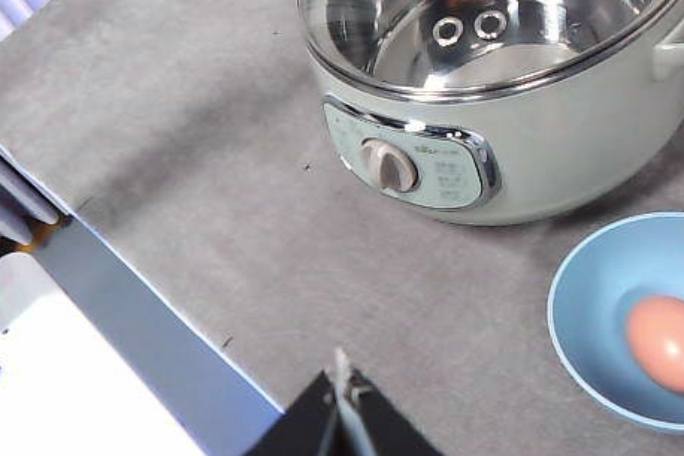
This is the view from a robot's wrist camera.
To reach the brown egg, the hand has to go right.
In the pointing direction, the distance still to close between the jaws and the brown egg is 7.8 inches.
